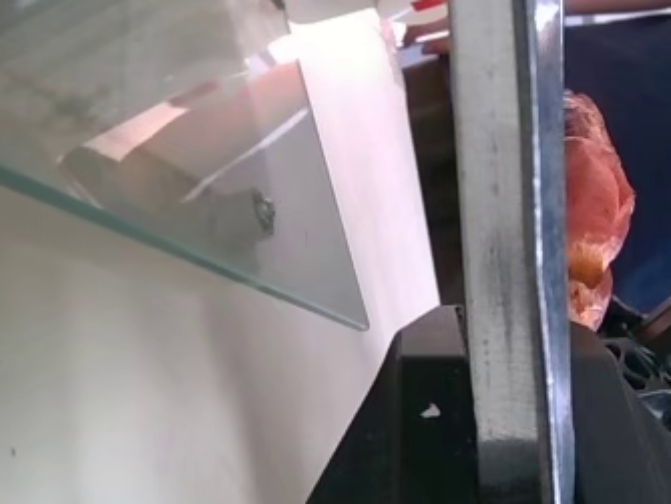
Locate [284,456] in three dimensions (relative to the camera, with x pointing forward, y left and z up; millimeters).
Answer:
(299, 19, -78)

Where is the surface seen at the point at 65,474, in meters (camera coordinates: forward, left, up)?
(0.182, 0.060, -0.050)

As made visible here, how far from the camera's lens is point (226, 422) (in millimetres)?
260

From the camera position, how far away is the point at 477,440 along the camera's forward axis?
6.6 centimetres

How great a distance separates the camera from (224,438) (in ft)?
0.842

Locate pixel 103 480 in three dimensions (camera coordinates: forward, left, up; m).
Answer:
(0.193, 0.055, -0.055)

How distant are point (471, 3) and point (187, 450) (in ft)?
0.653

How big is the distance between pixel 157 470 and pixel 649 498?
6.91 inches

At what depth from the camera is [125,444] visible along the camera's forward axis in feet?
0.672

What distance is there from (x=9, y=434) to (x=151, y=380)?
58mm

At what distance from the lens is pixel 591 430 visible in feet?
0.227

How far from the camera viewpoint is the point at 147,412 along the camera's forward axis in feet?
0.714

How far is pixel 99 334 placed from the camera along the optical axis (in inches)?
8.01

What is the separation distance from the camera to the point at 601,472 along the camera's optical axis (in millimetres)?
64

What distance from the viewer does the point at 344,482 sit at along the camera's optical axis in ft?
0.221

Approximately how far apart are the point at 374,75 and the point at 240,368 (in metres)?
0.374

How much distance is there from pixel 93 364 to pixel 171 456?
0.136 feet
